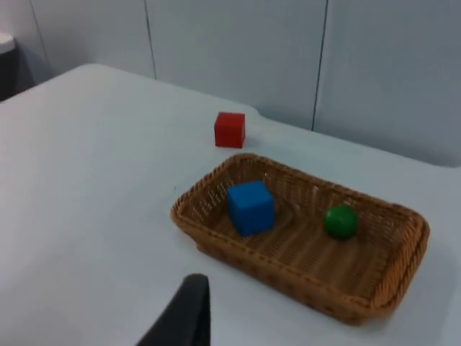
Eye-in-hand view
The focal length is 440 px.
Prompt: On a slide of this picture viewed from its reverse side, which way from the green ball near (340, 220) is the blue cube near (250, 202), right or left?
Options: right | left
Response: right

Prompt: If the arm reached for the image centre instead of the green ball near (340, 220), which way would it be off from the green ball near (340, 220), right or left?
Options: right | left
Response: left

Prompt: If the red cube near (229, 125) and the basket near (354, 280) were moved into a crowded drawer, which would need the smaller clear patch, the red cube near (229, 125) or the basket near (354, 280)?
Options: the basket | the red cube
Response: the red cube

